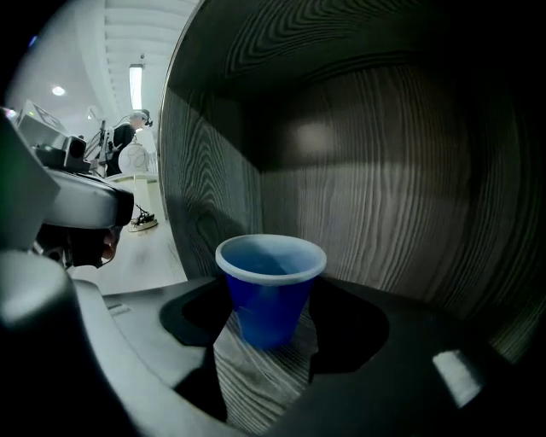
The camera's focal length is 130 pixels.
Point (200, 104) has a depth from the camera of 0.11 m.
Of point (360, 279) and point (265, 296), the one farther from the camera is point (360, 279).
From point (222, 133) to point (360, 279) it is 0.24 m.
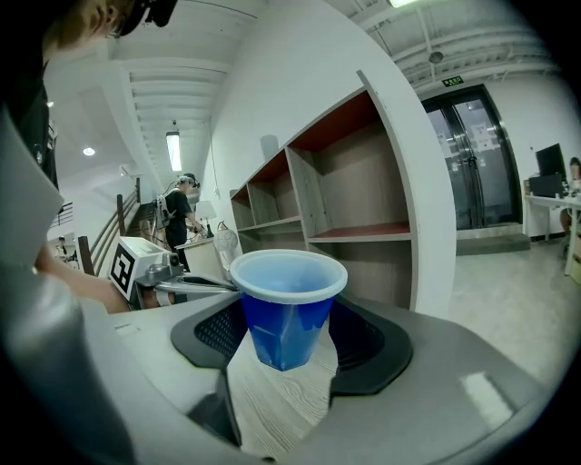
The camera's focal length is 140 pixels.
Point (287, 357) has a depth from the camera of 0.07 m.
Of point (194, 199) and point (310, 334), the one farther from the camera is point (194, 199).
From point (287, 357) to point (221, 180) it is 1.68 m.
